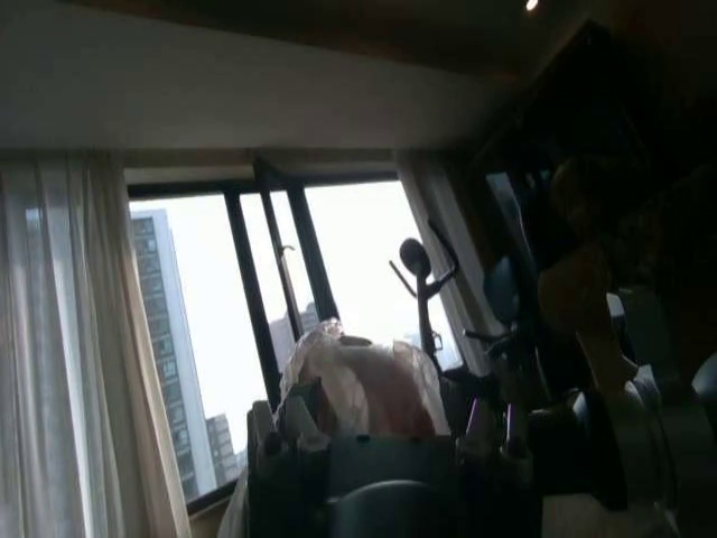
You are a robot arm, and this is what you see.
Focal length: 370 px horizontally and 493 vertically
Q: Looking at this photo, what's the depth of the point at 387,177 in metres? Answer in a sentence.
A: The distance from the camera to the point at 387,177 is 3.99 metres.
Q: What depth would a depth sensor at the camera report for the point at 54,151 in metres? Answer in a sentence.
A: From the viewpoint of this photo, the point at 54,151 is 2.29 metres away.
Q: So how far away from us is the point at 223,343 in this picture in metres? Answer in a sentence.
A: In camera coordinates, the point at 223,343 has a depth of 2.65 metres.
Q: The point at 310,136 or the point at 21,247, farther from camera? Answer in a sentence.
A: Of the point at 310,136 and the point at 21,247, the one with the larger depth is the point at 310,136.
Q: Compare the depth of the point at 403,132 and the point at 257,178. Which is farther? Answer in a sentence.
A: Between the point at 403,132 and the point at 257,178, the object deeper in the scene is the point at 403,132.
